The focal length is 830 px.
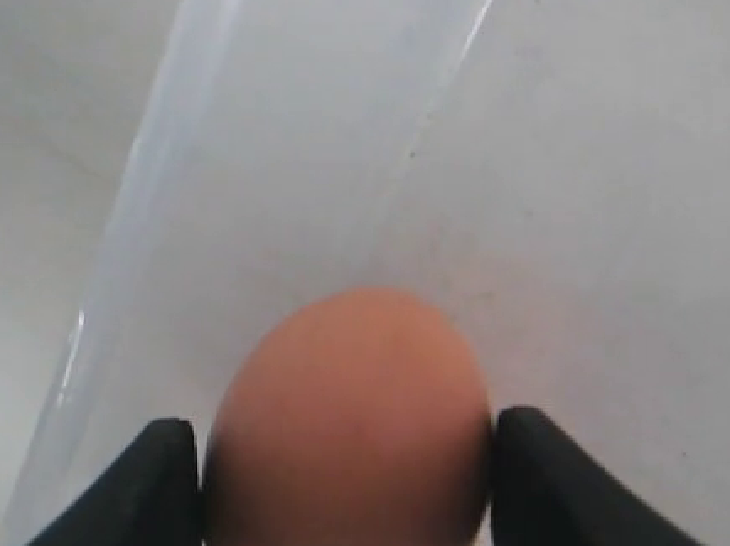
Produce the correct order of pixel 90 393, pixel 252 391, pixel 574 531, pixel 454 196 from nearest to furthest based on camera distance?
pixel 574 531 < pixel 252 391 < pixel 454 196 < pixel 90 393

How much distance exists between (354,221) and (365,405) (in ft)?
0.177

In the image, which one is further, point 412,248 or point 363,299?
point 412,248

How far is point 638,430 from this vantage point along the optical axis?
0.135 m

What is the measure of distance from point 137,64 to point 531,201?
91mm

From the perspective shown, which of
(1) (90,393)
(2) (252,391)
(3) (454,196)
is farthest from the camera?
(1) (90,393)

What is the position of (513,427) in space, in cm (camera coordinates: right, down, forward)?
(1.9, 2.0, 11.1)

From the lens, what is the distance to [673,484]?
134 mm

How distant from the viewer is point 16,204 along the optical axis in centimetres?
20.2

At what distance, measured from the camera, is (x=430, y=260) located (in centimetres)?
14.9

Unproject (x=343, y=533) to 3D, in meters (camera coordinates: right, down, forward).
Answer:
(-0.003, 0.032, 0.105)

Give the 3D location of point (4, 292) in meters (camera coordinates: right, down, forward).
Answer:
(-0.092, 0.005, 0.210)

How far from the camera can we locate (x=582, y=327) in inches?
5.41

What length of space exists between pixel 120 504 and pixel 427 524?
39 mm

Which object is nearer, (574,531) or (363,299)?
(574,531)

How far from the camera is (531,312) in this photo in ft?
0.463

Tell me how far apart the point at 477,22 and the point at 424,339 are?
5.6 centimetres

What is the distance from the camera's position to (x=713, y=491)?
0.131m

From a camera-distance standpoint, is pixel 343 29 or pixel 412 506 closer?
pixel 412 506

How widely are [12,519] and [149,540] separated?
0.153 metres

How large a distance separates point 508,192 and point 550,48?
0.95 inches

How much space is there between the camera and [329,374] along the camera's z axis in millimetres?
111

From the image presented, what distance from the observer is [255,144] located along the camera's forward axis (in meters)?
0.163
